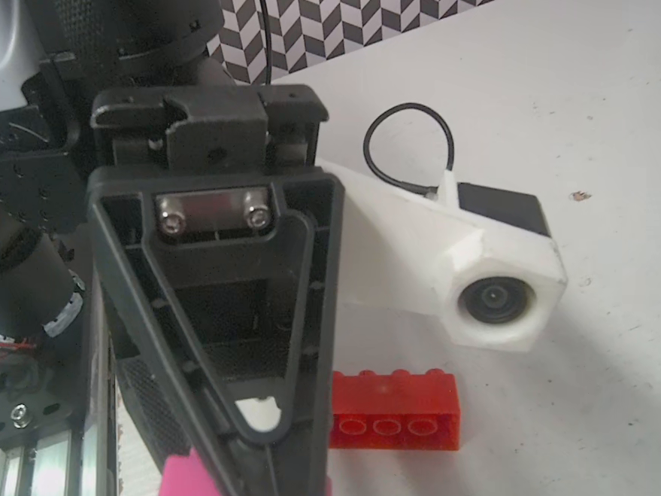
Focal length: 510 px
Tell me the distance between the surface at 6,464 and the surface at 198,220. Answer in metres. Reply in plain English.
Around 0.223 m, point to point.
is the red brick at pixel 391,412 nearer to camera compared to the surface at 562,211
Yes.
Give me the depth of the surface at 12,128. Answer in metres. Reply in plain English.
Around 0.188 m.
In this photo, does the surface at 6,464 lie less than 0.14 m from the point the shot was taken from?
No.
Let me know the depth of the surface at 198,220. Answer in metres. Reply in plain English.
Close to 0.126 m.
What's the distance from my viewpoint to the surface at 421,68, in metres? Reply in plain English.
It's roughly 0.538 m from the lens.
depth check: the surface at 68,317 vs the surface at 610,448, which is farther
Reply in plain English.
The surface at 68,317, it's more distant.
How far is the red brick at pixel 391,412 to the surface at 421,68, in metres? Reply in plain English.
About 0.389 m.
